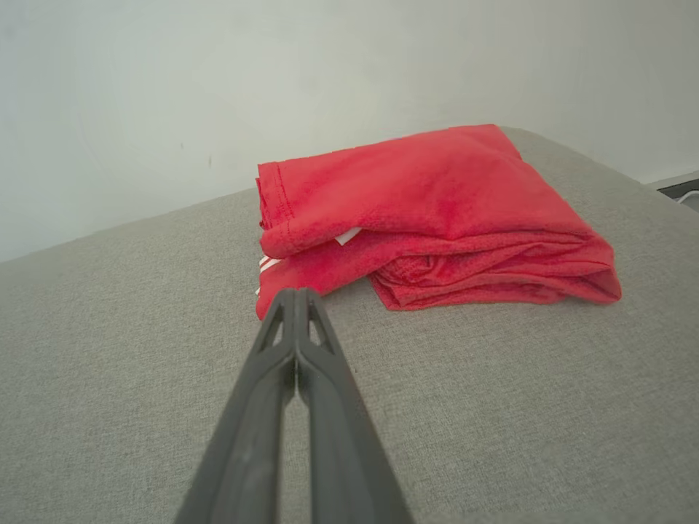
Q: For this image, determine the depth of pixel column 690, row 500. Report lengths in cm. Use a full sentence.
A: As far as I can tell, pixel column 690, row 500 is 16.0 centimetres from the camera.
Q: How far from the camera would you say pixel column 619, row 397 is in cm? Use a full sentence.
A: The range from the camera to pixel column 619, row 397 is 19.4 centimetres.
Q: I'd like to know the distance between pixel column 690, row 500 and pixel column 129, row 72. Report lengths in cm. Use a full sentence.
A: From pixel column 690, row 500 to pixel column 129, row 72 it is 64.9 centimetres.
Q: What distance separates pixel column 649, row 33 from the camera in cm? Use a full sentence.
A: Measured from the camera, pixel column 649, row 33 is 60.7 centimetres away.
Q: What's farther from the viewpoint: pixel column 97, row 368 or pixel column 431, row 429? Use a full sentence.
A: Comparing pixel column 97, row 368 with pixel column 431, row 429, the object at greater depth is pixel column 97, row 368.
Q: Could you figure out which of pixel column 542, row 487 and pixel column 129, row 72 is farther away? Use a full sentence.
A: Of pixel column 542, row 487 and pixel column 129, row 72, the camera is farther from pixel column 129, row 72.
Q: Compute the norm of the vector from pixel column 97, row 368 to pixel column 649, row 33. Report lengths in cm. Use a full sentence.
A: The estimated distance from pixel column 649, row 33 to pixel column 97, row 368 is 88.5 centimetres.
